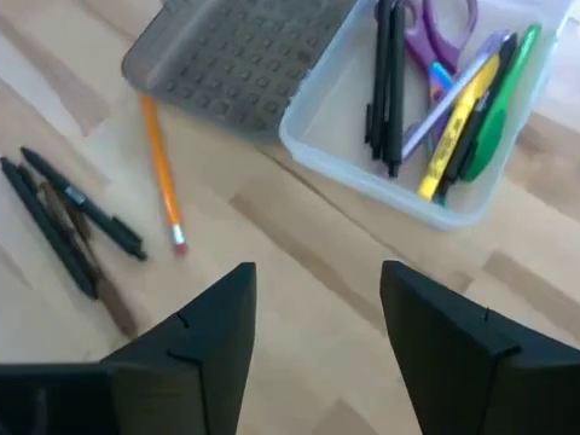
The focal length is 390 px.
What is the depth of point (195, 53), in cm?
32.1
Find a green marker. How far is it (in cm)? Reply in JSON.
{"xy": [493, 131], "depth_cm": 25.6}
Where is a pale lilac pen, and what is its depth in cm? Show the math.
Location: (456, 90)
Opposite edges: (401, 153), (504, 30)
Size in pixels = sqrt((504 - 401)^2 + (153 - 30)^2) = 160 px
Real size ≈ 11.2 cm
Depth = focal length * real size / size in pixels = 390 * 11.2 / 160 = 27.3 cm
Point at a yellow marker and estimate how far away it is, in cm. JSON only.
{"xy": [460, 116], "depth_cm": 25.6}
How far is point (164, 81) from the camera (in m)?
0.317
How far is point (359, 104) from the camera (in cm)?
28.6
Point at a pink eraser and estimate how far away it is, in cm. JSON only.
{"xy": [180, 249], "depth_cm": 26.9}
